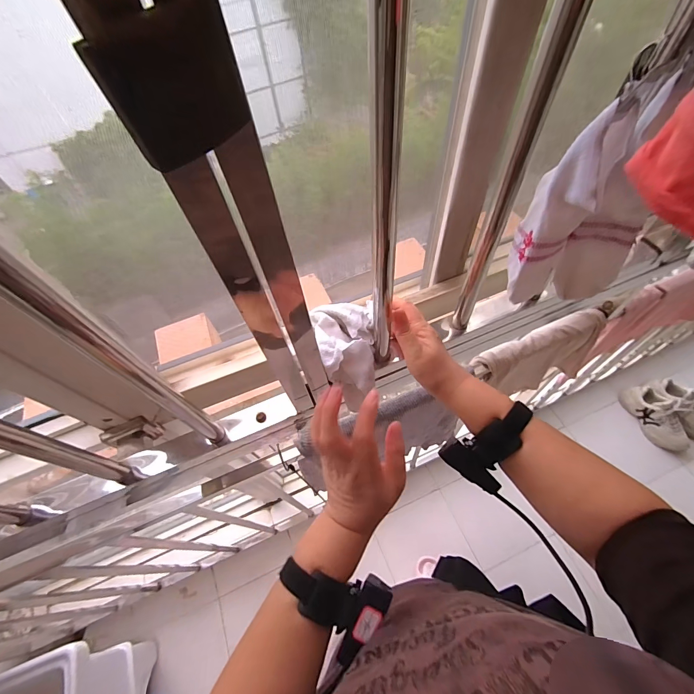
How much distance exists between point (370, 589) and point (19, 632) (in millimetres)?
1327

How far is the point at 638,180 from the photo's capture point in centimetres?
14.9

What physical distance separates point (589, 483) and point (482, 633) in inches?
6.54

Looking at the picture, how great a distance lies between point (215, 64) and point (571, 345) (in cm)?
79.4

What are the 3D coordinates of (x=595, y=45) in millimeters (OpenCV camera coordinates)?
(235, -285, 326)

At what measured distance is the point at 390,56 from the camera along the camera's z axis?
0.189m

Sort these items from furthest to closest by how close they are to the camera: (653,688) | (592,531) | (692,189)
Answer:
(592,531), (653,688), (692,189)

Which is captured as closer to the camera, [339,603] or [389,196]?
[389,196]

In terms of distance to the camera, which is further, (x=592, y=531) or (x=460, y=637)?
(x=592, y=531)

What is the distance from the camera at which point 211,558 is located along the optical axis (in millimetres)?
1116

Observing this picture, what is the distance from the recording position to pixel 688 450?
133.7 cm

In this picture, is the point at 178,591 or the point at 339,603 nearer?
the point at 339,603

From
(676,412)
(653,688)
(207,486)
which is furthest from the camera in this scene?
(676,412)

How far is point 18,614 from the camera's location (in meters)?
1.068

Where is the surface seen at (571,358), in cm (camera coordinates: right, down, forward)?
(51.0, 2.6, 78.0)

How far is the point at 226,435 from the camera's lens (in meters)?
0.465

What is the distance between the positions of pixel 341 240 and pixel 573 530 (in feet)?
1.220

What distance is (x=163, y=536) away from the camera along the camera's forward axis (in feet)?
3.389

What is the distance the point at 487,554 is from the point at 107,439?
125.9 centimetres

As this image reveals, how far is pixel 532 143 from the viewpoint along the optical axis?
0.907ft

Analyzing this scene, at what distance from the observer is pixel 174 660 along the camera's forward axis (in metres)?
1.151

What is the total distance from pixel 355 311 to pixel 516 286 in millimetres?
202

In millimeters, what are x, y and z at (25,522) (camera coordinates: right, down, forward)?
(-401, 219, 430)
